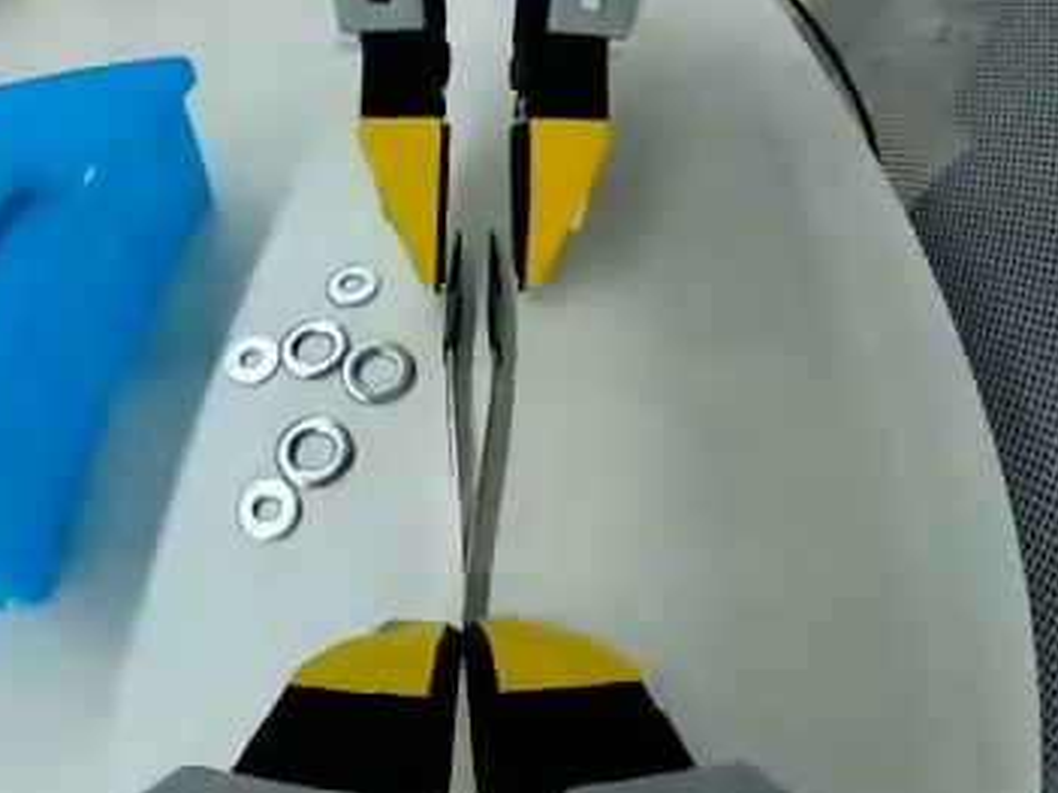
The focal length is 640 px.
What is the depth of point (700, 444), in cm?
15.1
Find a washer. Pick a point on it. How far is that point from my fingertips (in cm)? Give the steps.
Where the fingertips would meet: at (477, 632), depth ≈ 11.6 cm
Washer: at (314, 429), depth ≈ 15.6 cm
Forward = object depth − fingertip depth = 15.6 − 11.6 = 4.0 cm
Right of the fingertips ≈ -4.0 cm
Down from the fingertips ≈ -3.5 cm
Total distance = √(forward² + right² + down²) = √(4.0² + (-4.0)² + (-3.5)²) = 6.7 cm
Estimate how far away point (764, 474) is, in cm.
14.5
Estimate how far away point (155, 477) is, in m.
0.148
